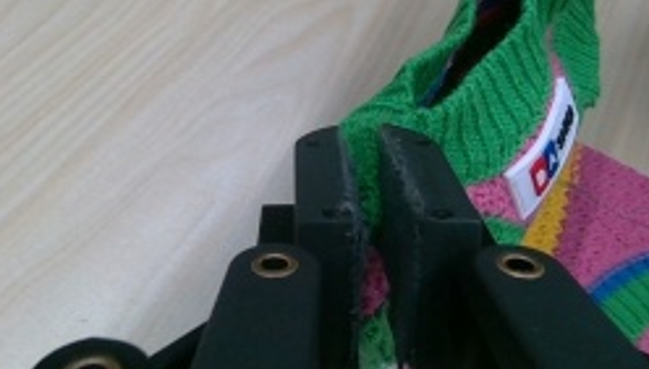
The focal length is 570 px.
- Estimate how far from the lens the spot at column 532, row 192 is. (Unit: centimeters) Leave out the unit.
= 11.5
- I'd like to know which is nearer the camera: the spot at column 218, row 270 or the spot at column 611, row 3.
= spot at column 218, row 270
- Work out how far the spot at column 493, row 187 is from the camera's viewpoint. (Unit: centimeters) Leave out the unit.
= 11.1
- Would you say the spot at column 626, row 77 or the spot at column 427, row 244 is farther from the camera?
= spot at column 626, row 77
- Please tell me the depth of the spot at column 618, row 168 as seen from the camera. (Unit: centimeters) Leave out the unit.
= 24.3
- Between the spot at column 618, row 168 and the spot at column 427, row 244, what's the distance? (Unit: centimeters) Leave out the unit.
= 20.1
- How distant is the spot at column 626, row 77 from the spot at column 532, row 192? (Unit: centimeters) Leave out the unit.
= 20.1
